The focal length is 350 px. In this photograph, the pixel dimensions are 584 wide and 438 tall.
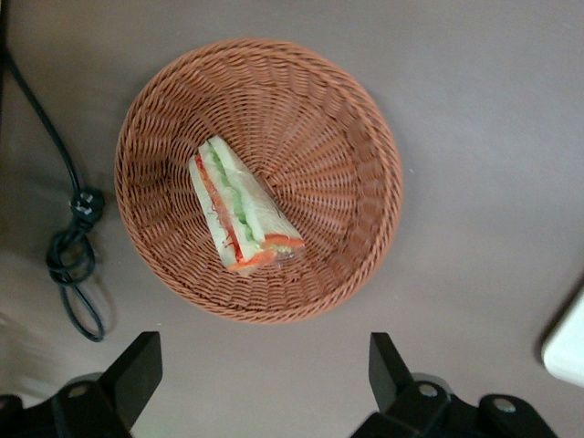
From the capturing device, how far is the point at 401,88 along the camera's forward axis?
356 millimetres

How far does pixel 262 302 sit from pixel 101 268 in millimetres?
227

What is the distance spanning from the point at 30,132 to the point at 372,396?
0.55 metres

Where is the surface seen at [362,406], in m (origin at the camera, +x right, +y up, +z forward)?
(0.096, -0.256, 0.494)

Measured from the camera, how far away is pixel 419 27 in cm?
33.8

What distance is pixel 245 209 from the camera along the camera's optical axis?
0.32 m

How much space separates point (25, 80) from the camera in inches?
15.54

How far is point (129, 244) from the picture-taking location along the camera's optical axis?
0.45 metres

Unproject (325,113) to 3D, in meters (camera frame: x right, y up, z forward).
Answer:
(0.032, 0.113, 0.363)

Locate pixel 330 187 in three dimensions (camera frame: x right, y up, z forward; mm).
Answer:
(39, 39, 384)

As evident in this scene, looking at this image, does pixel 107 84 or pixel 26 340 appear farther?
pixel 26 340

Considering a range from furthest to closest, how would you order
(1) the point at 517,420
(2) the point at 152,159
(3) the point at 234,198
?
(2) the point at 152,159 → (3) the point at 234,198 → (1) the point at 517,420

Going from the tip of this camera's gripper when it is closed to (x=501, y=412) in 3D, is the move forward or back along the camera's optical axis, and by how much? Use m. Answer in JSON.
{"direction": "back", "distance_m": 0.072}

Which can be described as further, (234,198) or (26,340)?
(26,340)

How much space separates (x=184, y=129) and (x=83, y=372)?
16.14 inches

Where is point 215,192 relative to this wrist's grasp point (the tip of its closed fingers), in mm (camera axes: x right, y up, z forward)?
(-63, 83, 176)

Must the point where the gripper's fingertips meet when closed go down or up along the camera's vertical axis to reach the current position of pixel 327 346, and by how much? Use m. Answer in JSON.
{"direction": "down", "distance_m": 0.110}

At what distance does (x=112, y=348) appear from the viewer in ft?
1.67

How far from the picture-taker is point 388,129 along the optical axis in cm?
32.0

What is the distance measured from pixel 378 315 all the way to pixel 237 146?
0.873 ft

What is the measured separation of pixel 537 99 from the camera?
34.6 centimetres

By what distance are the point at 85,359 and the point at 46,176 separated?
274 mm

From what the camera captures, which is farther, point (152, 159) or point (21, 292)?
point (21, 292)

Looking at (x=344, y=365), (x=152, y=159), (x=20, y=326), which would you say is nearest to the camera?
(x=152, y=159)

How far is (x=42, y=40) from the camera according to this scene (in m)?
0.38

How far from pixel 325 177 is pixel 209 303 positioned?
19.2cm

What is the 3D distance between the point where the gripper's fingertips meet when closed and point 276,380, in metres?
0.37
